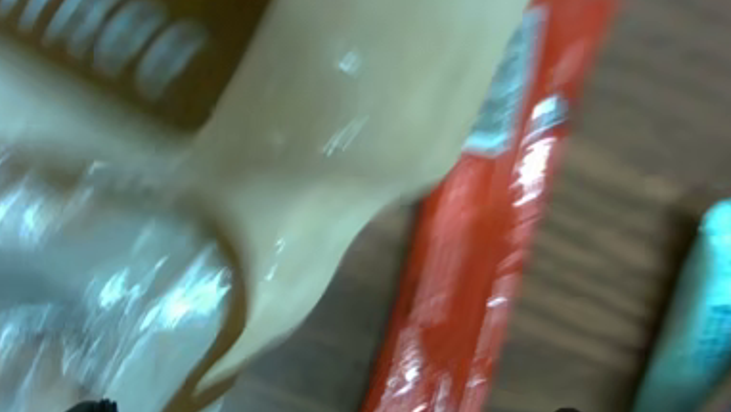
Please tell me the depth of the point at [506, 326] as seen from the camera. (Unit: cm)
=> 16.9 centimetres
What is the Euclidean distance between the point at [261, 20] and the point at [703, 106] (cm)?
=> 11.2 centimetres
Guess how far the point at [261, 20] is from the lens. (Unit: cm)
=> 12.5 centimetres
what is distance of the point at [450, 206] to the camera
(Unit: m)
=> 0.146 metres
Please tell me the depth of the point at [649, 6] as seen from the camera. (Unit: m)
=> 0.151 metres
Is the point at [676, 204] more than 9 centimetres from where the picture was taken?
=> yes
